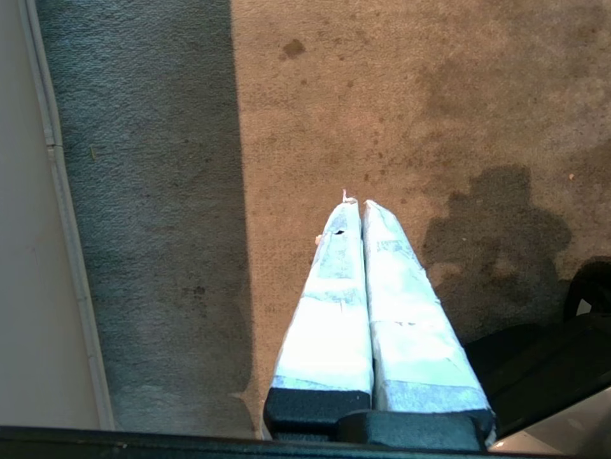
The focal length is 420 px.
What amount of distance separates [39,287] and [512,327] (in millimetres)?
541

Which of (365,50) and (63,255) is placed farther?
(365,50)

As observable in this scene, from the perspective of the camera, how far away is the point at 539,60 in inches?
18.39

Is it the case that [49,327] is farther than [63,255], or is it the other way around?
[63,255]

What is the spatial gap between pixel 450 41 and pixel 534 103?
0.405 feet

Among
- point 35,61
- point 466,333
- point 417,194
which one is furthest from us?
point 466,333

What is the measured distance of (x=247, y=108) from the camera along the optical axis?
505 millimetres

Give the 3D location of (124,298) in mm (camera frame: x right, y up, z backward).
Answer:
(-250, -95, -577)

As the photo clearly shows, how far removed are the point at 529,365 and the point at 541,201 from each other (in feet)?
0.778

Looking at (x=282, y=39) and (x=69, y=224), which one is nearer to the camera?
(x=69, y=224)

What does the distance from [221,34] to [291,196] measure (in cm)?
20.4

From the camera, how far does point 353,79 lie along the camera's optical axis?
48.8cm

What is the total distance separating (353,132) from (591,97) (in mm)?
280

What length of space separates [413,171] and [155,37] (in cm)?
34.3

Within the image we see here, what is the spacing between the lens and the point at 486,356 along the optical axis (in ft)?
1.657

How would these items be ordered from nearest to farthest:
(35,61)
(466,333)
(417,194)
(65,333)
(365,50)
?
(35,61) < (65,333) < (365,50) < (417,194) < (466,333)

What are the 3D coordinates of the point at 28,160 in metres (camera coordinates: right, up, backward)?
(-0.212, 0.053, -0.324)

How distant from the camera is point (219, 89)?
1.646 ft

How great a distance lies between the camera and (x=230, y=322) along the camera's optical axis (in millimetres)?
578

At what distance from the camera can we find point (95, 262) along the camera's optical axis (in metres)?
0.566

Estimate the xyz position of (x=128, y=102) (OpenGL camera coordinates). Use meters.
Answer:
(-0.214, 0.153, -0.511)

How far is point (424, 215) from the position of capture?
524mm

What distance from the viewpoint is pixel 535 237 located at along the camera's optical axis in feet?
1.706
